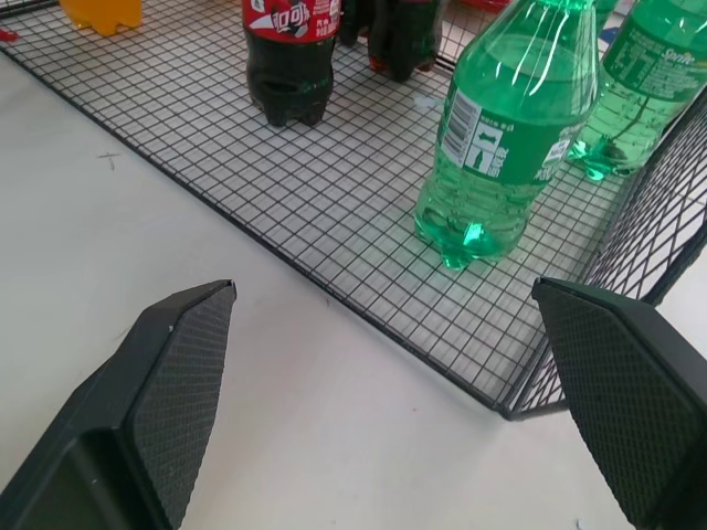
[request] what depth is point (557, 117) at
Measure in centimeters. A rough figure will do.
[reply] 18 centimeters
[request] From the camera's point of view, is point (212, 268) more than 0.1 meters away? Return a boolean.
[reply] true
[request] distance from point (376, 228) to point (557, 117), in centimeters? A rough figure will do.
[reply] 12 centimeters
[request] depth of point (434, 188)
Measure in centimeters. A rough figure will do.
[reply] 23 centimeters
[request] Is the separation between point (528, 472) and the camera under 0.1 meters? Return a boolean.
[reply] false
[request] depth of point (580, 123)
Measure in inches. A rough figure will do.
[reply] 7 inches
